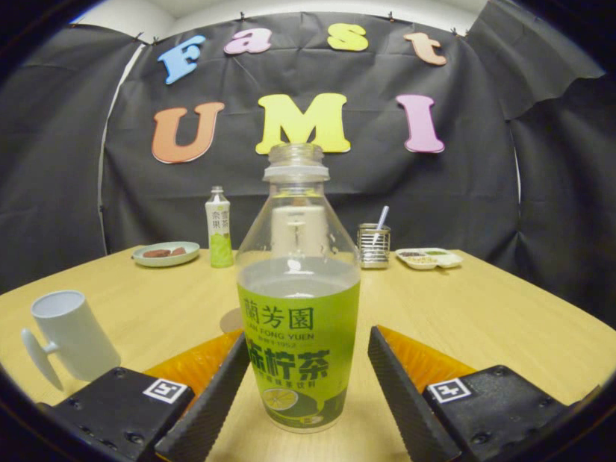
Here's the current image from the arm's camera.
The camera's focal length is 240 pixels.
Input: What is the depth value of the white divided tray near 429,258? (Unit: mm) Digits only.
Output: 528
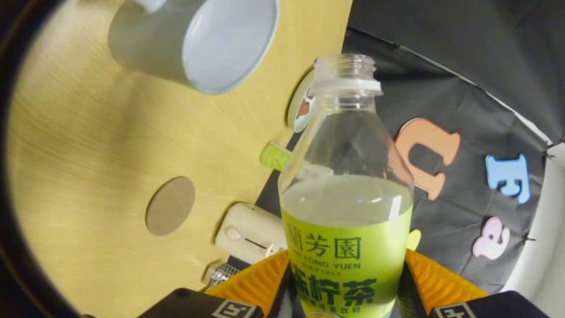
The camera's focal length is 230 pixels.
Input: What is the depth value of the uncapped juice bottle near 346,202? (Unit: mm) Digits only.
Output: 85
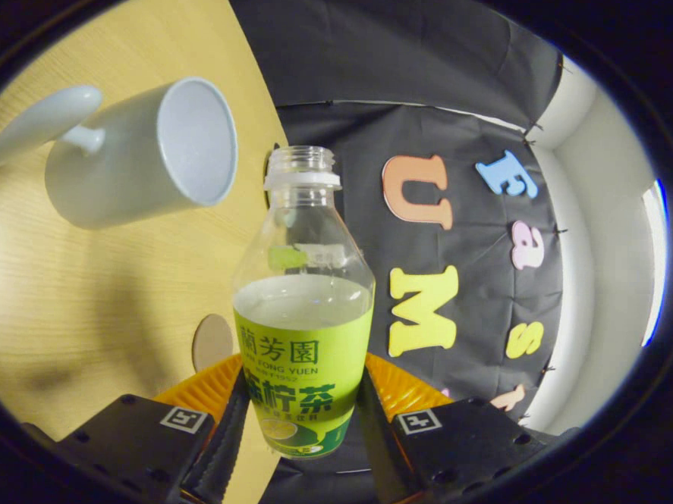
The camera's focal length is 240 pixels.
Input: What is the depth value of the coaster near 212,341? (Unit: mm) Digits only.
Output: 282
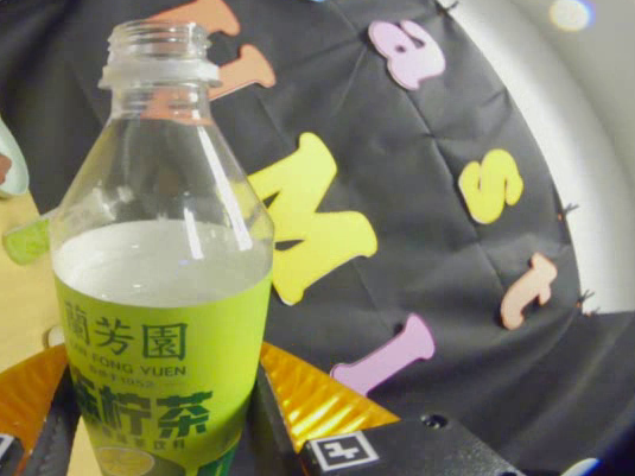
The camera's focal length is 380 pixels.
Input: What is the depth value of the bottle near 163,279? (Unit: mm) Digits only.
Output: 80
